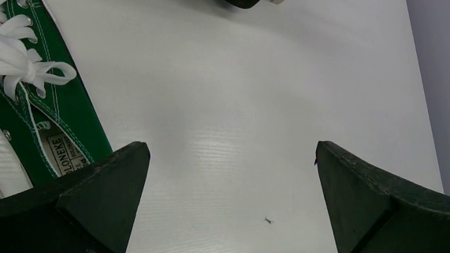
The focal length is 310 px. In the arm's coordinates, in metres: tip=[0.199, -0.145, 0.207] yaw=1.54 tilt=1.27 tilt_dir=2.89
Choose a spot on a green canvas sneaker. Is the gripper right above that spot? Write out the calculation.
Green canvas sneaker: at (68, 110)
Spot straight below the gripper: (122, 181)
Gap right in the picture ~ -0.062 m
Gap up in the picture ~ 0.050 m
Picture right, in the arm's axes = (cos(yaw), sin(yaw)) = (cos(1.54), sin(1.54)) = (0.031, 1.000)
Picture up, in the arm's axes = (-sin(yaw), cos(yaw)) = (-1.000, 0.031)
Move = gap right * picture right + gap up * picture up = -0.062 * (0.031, 1.000) + 0.050 * (-1.000, 0.031) = (-0.052, -0.060) m
New position = tip + move = (0.199, -0.145) + (-0.052, -0.060) = (0.147, -0.205) m
Length of the move = sqrt((-0.052)**2 + (-0.060)**2) = 0.079 m
Lined up (within 0.02 m)? 0.079 >= 0.02, so no
